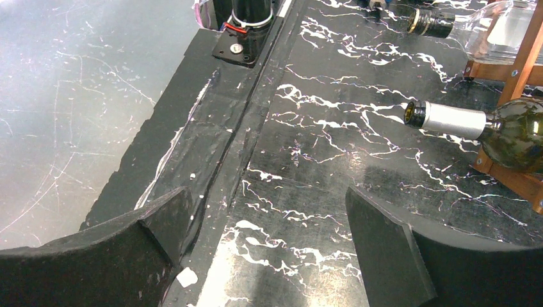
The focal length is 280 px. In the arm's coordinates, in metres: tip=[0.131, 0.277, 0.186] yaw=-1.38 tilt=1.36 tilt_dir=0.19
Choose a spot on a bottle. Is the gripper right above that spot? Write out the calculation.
Bottle: at (506, 129)
Spot straight below the gripper: (265, 248)
Offset right in the picture ≈ 0.229 m
Offset up in the picture ≈ 0.091 m
Picture right, in the arm's axes = (cos(yaw), sin(yaw)) = (cos(-1.38), sin(-1.38)) = (0.190, -0.982)
Picture up, in the arm's axes = (-sin(yaw), cos(yaw)) = (0.982, 0.190)
Move = offset right · picture right + offset up · picture up = 0.229 · (0.190, -0.982) + 0.091 · (0.982, 0.190) = (0.133, -0.208) m
Target = tip + move = (0.131, 0.277) + (0.133, -0.208) = (0.264, 0.069) m
Length of the move = √(0.133² + (-0.208)²) = 0.247 m
Lined up (within 0.02 m)? 0.247 ≥ 0.02, so no
